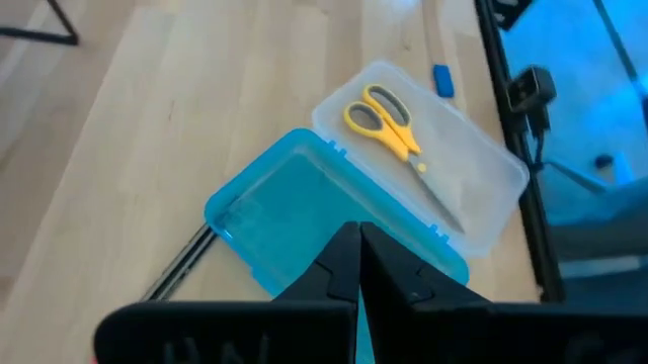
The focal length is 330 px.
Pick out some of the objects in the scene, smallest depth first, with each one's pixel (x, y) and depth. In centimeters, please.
- teal plastic box: [277, 214]; 31.6 cm
- black metal rod: [544, 261]; 34.6 cm
- black metal rod: [71, 38]; 35.0 cm
- yellow scissors: [390, 120]; 37.6 cm
- black clamp: [530, 94]; 39.7 cm
- blue eraser: [444, 88]; 42.4 cm

